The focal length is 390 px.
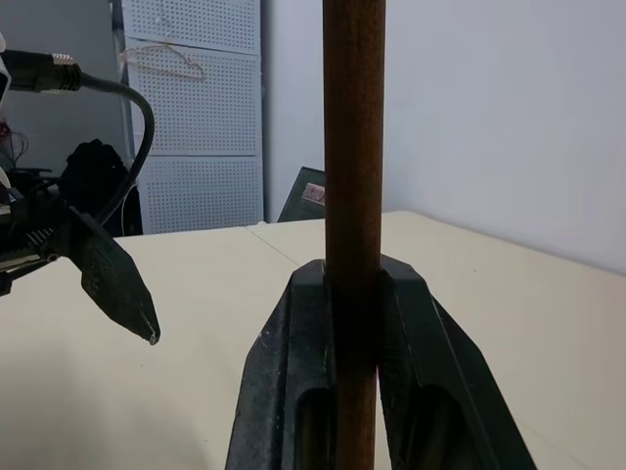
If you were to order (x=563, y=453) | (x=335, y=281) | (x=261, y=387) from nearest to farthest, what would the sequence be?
1. (x=261, y=387)
2. (x=335, y=281)
3. (x=563, y=453)

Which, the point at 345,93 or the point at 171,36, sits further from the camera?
the point at 171,36

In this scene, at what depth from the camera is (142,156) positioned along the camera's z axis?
0.249 m

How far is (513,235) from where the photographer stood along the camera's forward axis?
67.5cm

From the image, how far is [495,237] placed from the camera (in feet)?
2.311

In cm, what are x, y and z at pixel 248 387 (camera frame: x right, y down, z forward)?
(-0.9, 2.4, 6.1)

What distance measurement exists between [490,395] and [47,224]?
184mm

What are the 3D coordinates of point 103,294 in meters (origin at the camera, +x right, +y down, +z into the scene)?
(-0.084, 0.024, 0.157)

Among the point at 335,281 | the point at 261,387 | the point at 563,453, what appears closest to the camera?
the point at 261,387

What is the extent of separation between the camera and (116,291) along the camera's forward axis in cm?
15.2

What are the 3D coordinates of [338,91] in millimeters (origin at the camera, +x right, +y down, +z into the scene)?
(6, -26, 71)

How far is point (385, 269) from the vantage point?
0.268ft

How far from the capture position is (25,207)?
0.164m

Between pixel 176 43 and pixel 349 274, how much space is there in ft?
4.340

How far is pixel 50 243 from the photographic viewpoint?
0.557 ft

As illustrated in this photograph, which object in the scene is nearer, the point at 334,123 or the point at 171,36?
the point at 334,123

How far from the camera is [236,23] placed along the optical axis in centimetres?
125.0

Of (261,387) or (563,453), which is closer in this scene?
(261,387)

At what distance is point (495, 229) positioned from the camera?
0.703 meters

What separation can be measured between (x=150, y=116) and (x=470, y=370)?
23.9 cm

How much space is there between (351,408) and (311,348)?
0.034 metres

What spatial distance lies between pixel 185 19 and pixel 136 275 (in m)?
1.268

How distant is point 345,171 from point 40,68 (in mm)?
162
